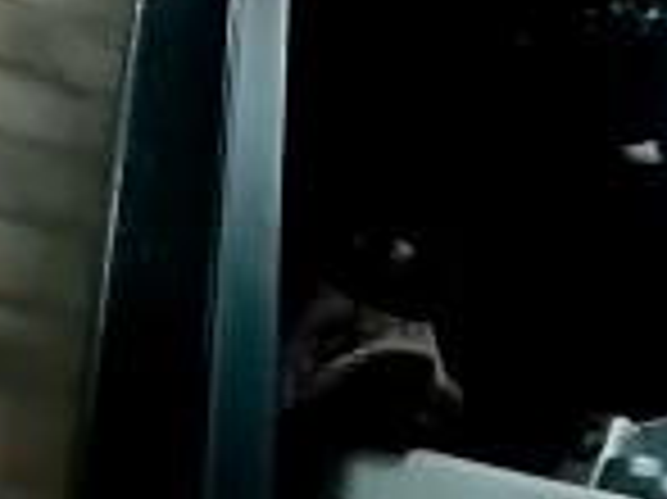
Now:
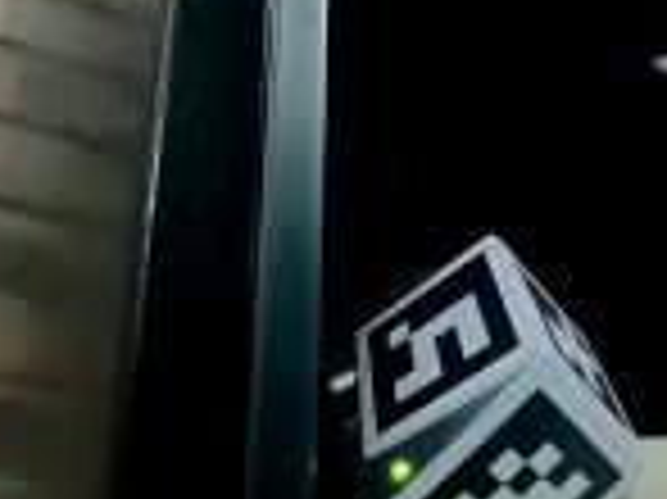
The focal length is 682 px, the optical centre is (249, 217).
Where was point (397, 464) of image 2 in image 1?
moved
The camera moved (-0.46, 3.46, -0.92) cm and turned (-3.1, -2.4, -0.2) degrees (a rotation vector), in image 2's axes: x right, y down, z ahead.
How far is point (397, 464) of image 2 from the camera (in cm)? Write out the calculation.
In image 1: it moved, so can't triangulate
Depth: about 17.8 cm
